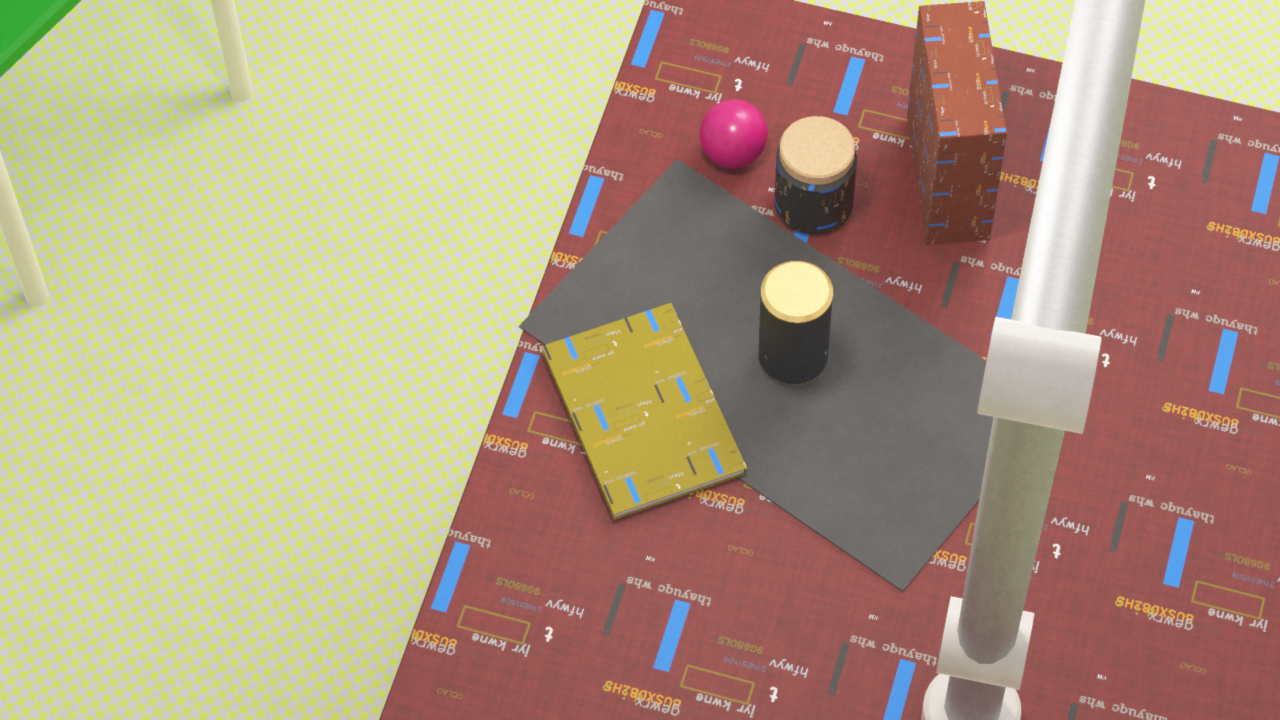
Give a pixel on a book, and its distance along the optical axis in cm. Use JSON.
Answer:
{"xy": [643, 411], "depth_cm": 286.4}

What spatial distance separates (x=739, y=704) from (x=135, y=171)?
1431mm

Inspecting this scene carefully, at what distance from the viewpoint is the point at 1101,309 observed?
2.930 meters

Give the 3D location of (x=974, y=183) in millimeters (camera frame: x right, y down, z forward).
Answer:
(314, -166, 2881)

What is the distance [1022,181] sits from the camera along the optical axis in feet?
9.860

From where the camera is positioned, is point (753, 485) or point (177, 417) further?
point (177, 417)

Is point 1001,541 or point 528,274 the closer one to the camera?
point 1001,541

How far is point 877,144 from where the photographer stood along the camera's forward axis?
119.27 inches

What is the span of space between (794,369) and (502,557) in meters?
0.324

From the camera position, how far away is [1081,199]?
210.3 centimetres

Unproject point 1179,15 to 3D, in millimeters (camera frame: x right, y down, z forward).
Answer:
(693, -442, 3941)

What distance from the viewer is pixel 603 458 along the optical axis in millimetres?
2840

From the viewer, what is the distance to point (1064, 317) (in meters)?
2.036

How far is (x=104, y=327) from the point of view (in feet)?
12.220

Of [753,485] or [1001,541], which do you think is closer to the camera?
[1001,541]

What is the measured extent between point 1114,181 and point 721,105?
0.393m

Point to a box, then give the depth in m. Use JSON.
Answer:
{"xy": [955, 122], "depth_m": 2.819}

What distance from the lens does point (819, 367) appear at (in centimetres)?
287.6

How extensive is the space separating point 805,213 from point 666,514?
334 millimetres
